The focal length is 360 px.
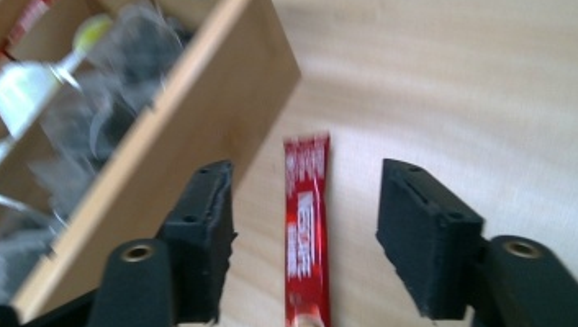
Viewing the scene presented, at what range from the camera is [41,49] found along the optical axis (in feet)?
0.736

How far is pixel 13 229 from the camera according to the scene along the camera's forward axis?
6.67 inches

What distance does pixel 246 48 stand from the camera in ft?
0.577

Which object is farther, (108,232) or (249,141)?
(249,141)

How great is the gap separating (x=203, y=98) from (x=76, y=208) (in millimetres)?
81

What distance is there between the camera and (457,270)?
0.244ft

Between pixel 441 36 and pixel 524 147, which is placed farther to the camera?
pixel 441 36

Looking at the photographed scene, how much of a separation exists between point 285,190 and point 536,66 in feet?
0.472

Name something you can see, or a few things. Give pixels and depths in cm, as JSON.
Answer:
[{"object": "red stick packet", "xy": [307, 252], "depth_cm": 16.7}, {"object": "wooden tea box", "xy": [200, 129], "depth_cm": 16.6}]

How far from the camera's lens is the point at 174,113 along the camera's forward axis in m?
0.150

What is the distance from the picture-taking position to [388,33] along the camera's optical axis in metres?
0.224

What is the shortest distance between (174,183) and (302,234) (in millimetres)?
65

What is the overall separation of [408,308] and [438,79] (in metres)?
0.122

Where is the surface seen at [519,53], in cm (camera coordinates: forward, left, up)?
(19.2, -12.2, 5.9)

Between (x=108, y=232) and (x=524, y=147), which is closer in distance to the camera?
(x=108, y=232)

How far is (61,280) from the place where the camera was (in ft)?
0.419

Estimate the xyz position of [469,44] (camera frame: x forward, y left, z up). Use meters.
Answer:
(0.203, -0.101, 0.067)

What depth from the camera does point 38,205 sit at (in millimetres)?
182
